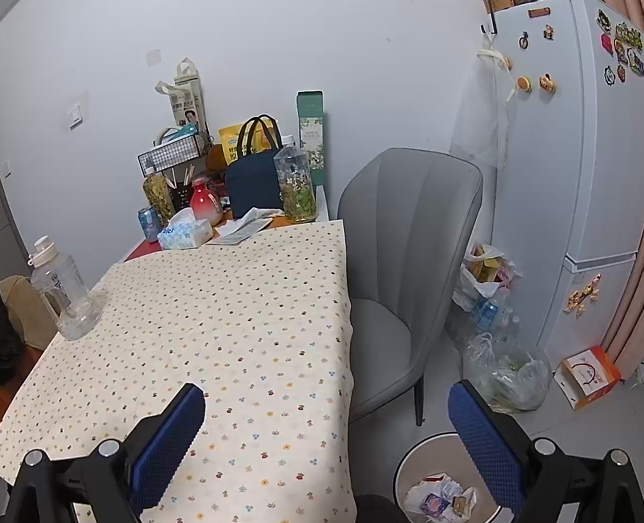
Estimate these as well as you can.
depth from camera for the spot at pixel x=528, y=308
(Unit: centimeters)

101.1 centimeters

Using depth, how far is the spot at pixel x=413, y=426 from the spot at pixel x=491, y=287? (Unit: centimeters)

59.2 centimeters

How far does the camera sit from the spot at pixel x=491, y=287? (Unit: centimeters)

103.5 centimeters

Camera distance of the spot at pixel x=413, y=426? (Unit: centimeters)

96.8 centimeters

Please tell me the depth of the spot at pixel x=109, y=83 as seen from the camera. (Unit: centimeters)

92.1 centimeters

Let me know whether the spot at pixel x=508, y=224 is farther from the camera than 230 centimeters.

Nope

